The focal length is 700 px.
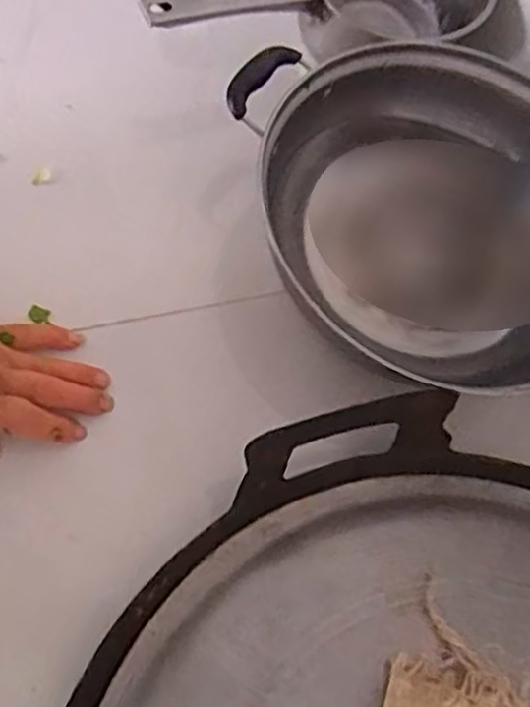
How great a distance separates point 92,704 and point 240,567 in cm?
10.8

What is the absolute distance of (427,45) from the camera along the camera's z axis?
20.39 inches

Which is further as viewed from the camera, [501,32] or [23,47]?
[501,32]

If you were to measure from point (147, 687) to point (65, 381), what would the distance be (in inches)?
7.16

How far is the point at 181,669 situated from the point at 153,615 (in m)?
0.032

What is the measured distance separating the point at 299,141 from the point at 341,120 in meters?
0.041

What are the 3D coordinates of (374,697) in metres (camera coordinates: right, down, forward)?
(0.055, 0.178, 0.381)

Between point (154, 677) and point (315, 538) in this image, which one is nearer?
point (154, 677)

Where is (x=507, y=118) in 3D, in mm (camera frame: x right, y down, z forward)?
(179, -176, 534)

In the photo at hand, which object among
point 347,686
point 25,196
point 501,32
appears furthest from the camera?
point 501,32

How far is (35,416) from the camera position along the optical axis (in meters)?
0.415

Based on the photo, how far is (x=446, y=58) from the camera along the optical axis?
524 mm

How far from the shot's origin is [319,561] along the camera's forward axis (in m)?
0.420

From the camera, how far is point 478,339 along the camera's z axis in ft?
1.659

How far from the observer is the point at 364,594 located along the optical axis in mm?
410

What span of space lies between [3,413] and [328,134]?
1.040 ft

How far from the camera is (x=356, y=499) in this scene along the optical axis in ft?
1.471

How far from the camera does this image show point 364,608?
0.405 metres

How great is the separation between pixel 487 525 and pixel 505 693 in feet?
0.321

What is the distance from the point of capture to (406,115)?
1.798 ft

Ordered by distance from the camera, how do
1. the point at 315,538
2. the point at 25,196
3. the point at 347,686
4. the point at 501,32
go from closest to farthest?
1. the point at 347,686
2. the point at 315,538
3. the point at 25,196
4. the point at 501,32

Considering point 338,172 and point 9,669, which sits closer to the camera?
point 9,669

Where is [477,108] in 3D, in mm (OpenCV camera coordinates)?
(158, -186, 538)
